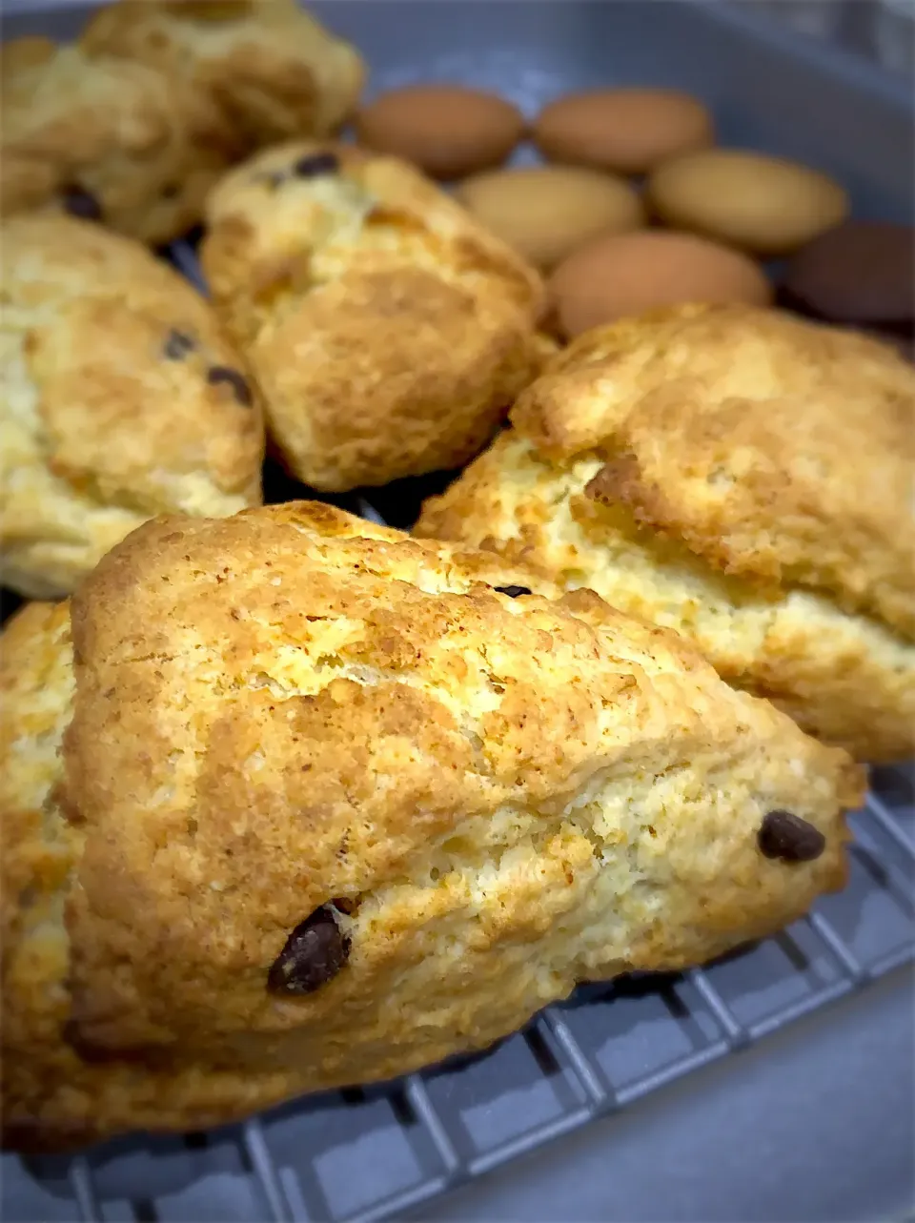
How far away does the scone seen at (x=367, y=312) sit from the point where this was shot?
It's about 268 mm away.
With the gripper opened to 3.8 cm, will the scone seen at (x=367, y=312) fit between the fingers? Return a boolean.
False
